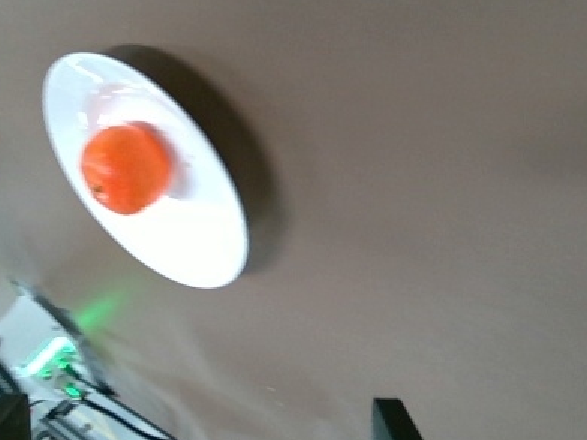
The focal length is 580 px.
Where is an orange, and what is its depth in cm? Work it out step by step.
Location: (128, 168)
Edges: (90, 189), (165, 142)
Apparent size = √((165 − 90)² + (189 − 142)²) = 89 px
Actual size ≈ 7.0 cm
Depth = focal length × actual size / apparent size = 580 × 7.0 / 89 = 45.6 cm
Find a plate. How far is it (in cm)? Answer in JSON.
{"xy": [189, 235], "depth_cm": 50.5}
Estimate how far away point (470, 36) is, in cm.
26.8
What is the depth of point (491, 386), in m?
0.393
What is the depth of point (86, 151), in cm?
45.3
